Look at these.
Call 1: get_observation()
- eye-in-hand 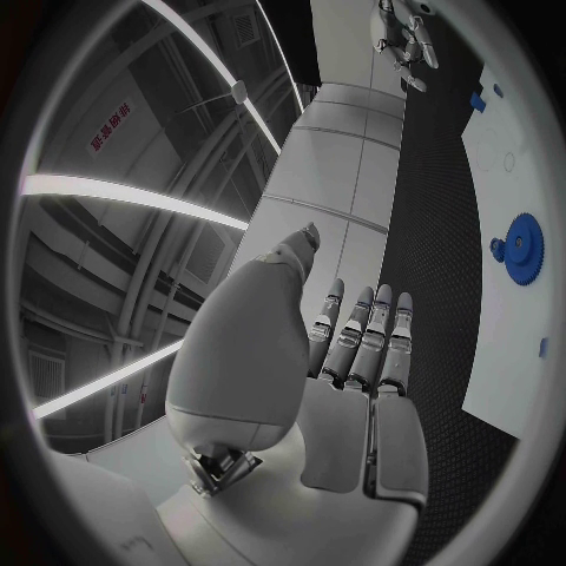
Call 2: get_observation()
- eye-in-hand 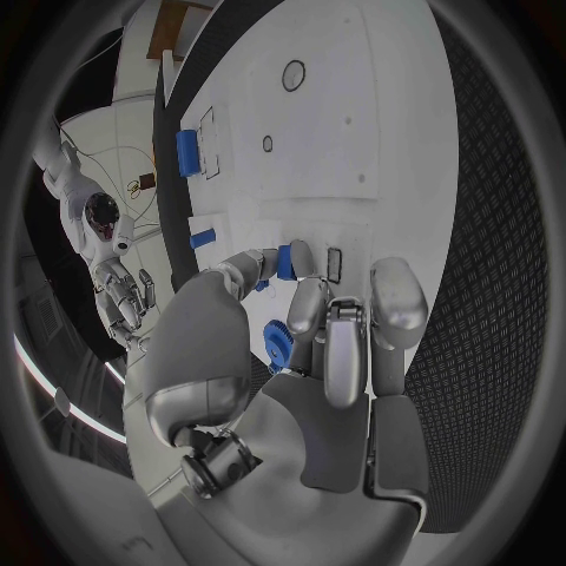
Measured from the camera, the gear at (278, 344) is 17 cm away.
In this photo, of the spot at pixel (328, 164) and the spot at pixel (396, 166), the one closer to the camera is the spot at pixel (396, 166).
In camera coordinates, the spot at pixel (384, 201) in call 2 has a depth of 8 cm.
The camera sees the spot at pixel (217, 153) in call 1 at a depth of 198 cm.
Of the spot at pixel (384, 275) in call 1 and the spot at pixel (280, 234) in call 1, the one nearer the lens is the spot at pixel (384, 275) in call 1.
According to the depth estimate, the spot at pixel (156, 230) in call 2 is 112 cm from the camera.
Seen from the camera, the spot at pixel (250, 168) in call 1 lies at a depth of 303 cm.
